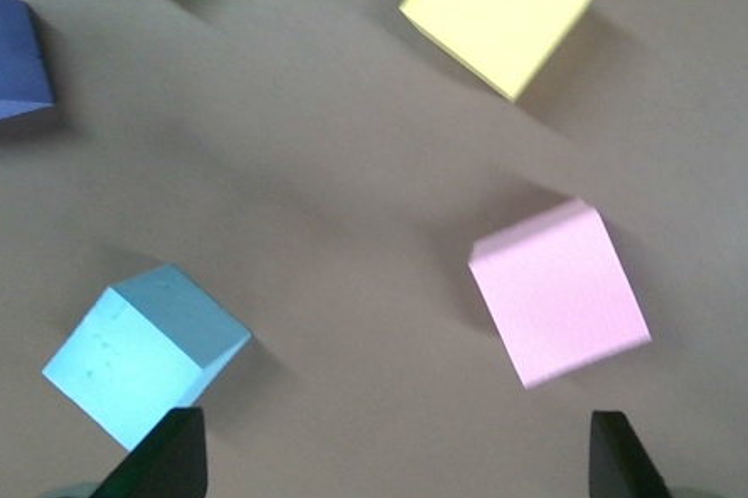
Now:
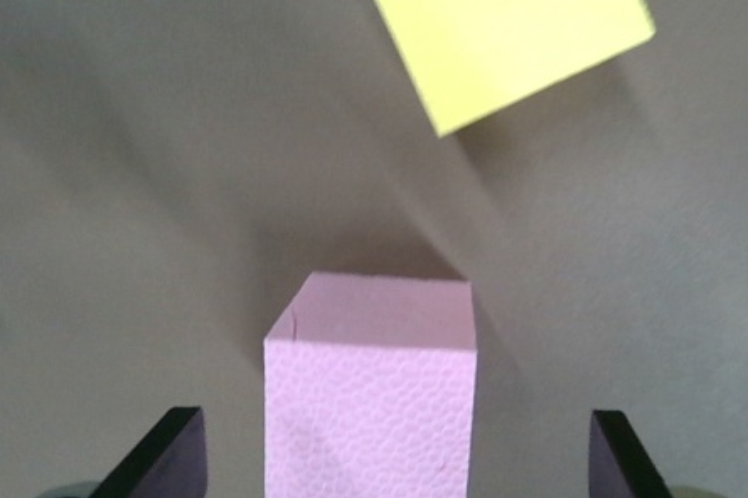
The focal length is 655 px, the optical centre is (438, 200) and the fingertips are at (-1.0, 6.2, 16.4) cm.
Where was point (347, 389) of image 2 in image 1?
[534, 275]
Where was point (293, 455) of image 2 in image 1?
[520, 332]
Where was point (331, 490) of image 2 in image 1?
[553, 344]
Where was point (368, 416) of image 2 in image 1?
[555, 288]
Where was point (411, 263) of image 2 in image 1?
[534, 204]
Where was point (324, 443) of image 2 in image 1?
[536, 316]
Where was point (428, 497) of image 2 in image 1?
[615, 318]
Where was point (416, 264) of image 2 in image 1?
[538, 204]
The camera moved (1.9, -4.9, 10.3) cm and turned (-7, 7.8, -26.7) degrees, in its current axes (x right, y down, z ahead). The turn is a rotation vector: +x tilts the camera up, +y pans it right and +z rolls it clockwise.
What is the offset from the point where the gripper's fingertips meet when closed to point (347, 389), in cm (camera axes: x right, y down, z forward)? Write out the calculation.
In image 1: (534, 275)
Lens distortion: small
Without the rotation = (534, 275) rotated by (7, -7.8, 26.7) degrees = (422, 211)
Disparity in y = 211 - 389 = -178 px
Pixels from centre = 211 - 200 = 11 px
Depth = (focal length · move down - pixels from centre · move ahead) / disparity = (655 · (-4.9) - 11 · 10.3) / (-178) = (-3209.5 - 113.3) / (-178) = -3322.8 / (-178) = 18.7 cm
Right of the camera = (x - centre x) · depth / focal length = (347 - 438) · 18.7 / 655 = -2.6 cm
Down from the camera = (y - centre y) · depth / focal length = (389 - 200) · 18.7 / 655 = 5.4 cm
Offset = (right, down, depth) - fingertips = (-2.6, 5.4, 18.7) - (-1.0, 6.2, 16.4) = (-1.6, -0.8, 2.3) cm
Is that point where the fingertips would close? no
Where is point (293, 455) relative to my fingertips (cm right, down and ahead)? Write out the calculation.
In image 1: (520, 332)
Lens distortion: small
Without the rotation = (520, 332) rotated by (7, -7.8, 26.7) degrees = (384, 255)
Disparity in y = 255 - 455 = -200 px
Pixels from centre = 255 - 200 = 55 px
Depth = (focal length · move down - pixels from centre · move ahead) / disparity = (655 · (-4.9) - 55 · 10.3) / (-200) = (-3209.5 - 566.5) / (-200) = -3776 / (-200) = 18.9 cm
Right of the camera = (x - centre x) · depth / focal length = (293 - 438) · 18.9 / 655 = -4.2 cm
Down from the camera = (y - centre y) · depth / focal length = (455 - 200) · 18.9 / 655 = 7.4 cm
Offset = (right, down, depth) - fingertips = (-4.2, 7.4, 18.9) - (-1.0, 6.2, 16.4) = (-3.2, 1.2, 2.5) cm
Is that point where the fingertips would close? no
